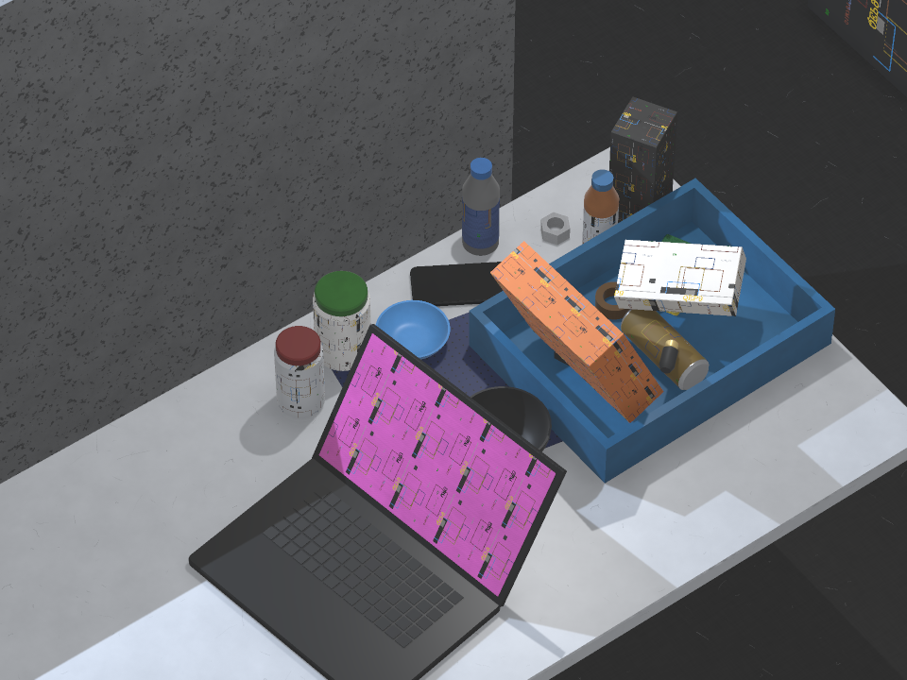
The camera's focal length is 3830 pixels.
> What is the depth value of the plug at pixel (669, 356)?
From the lens, the plug at pixel (669, 356) is about 517 centimetres away.
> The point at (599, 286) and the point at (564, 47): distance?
Measured in 3D, the distance from the point at (599, 286) to the point at (564, 47) is 137 centimetres.
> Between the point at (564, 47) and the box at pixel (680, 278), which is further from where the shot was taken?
Comparing the point at (564, 47) and the box at pixel (680, 278), the more distant object is the point at (564, 47).
